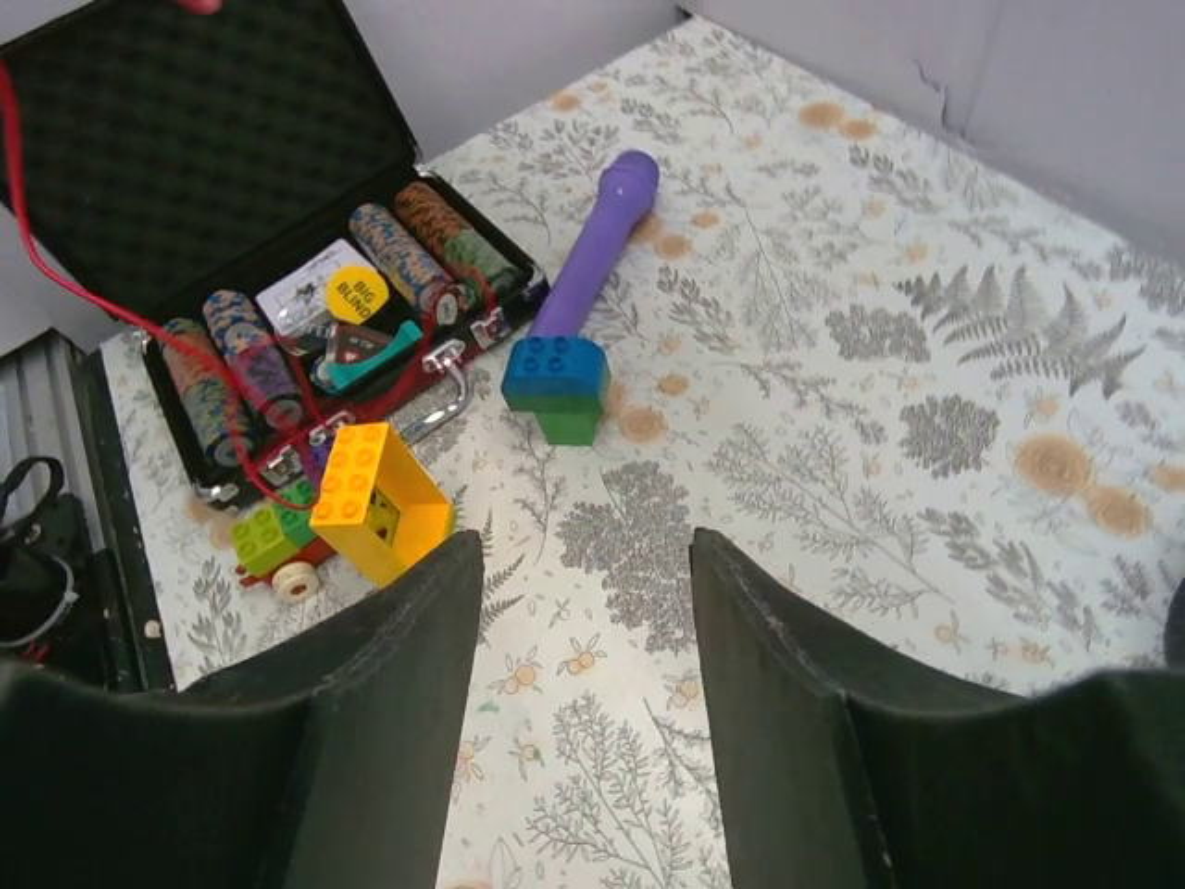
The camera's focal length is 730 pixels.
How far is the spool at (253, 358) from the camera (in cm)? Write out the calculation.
True size: about 3.6 cm
Edges: (233, 371), (274, 346)
Size in the image = sqrt((274 - 233)^2 + (371 - 346)^2) = 48 px
Distance from the camera = focal length * true size / size in the image = 730 * 3.6 / 48 = 54.8 cm
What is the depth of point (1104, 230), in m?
0.512
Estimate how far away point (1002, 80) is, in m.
0.538
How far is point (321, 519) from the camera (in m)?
0.379
